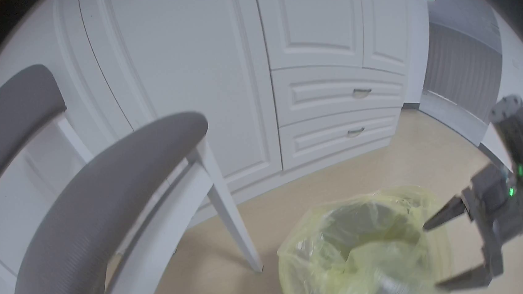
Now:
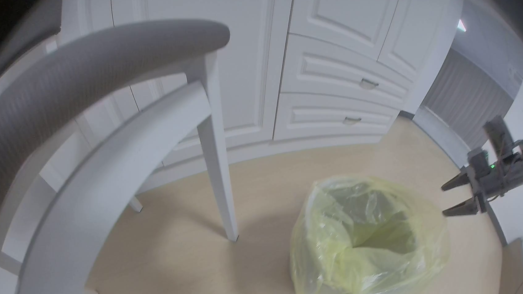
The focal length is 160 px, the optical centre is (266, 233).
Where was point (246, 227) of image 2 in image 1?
[270, 257]
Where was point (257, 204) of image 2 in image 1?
[277, 234]
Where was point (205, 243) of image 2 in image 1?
[234, 276]
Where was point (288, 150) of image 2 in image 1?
[300, 175]
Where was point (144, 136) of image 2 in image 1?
[165, 223]
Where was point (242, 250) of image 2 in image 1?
[268, 279]
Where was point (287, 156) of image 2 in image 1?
[300, 182]
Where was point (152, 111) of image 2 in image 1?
[166, 204]
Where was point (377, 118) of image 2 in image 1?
[380, 122]
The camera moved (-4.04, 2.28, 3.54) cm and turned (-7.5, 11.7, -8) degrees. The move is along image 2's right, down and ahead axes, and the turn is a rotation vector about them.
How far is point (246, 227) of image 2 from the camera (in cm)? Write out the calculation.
In image 1: (270, 257)
Lens distortion: small
With the camera's turn undone = (270, 257) rotated by (7.5, -11.7, 8) degrees = (235, 234)
Parallax in x = 235 - 246 = -11 px
Pixels from centre = 235 - 266 = -31 px
Depth = (focal length * move right - pixels from centre * move ahead) / parallax = (160 * (-4.04) - (-31) * 3.54) / (-11) = (-646.4 - (-109.74)) / (-11) = -536.66 / (-11) = 48.8 cm
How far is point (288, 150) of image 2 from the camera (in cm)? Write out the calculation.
In image 1: (300, 175)
Lens distortion: too large to triangulate
Depth by eye ~ 64.3 cm
